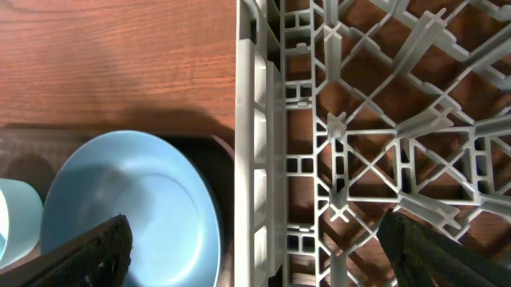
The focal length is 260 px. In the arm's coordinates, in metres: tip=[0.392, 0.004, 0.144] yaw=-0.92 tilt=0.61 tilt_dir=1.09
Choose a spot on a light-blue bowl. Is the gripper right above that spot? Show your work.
Light-blue bowl: pixel (126, 175)
Where the gripper would land: (299, 199)
Offset right in the image ≈ -0.187 m
Offset up in the image ≈ 0.019 m
Image right, in the arm's axes = (cos(yaw), sin(yaw)) = (cos(-0.92), sin(-0.92)) = (0.606, -0.796)
Image up, in the arm's axes = (-sin(yaw), cos(yaw)) = (0.796, 0.606)
Move = offset right × image right + offset up × image up = -0.187 × (0.606, -0.796) + 0.019 × (0.796, 0.606) = (-0.098, 0.160) m
Goal = tip + move = (0.392, 0.004) + (-0.098, 0.160) = (0.294, 0.164) m
Distance to move = √((-0.098)² + 0.160²) = 0.188 m
Lined up (within 0.02 m)? 0.188 ≥ 0.02, so no
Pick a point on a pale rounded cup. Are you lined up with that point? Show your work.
Pale rounded cup: pixel (20, 199)
Where the gripper would land: (299, 199)
Offset right in the image ≈ -0.319 m
Offset up in the image ≈ -0.010 m
Image right, in the arm's axes = (cos(yaw), sin(yaw)) = (cos(-0.92), sin(-0.92)) = (0.606, -0.796)
Image up, in the arm's axes = (-sin(yaw), cos(yaw)) = (0.796, 0.606)
Move = offset right × image right + offset up × image up = -0.319 × (0.606, -0.796) + (-0.010) × (0.796, 0.606) = (-0.201, 0.248) m
Goal = tip + move = (0.392, 0.004) + (-0.201, 0.248) = (0.191, 0.252) m
Distance to move = √((-0.201)² + 0.248²) = 0.319 m
Lined up (within 0.02 m)? 0.319 ≥ 0.02, so no
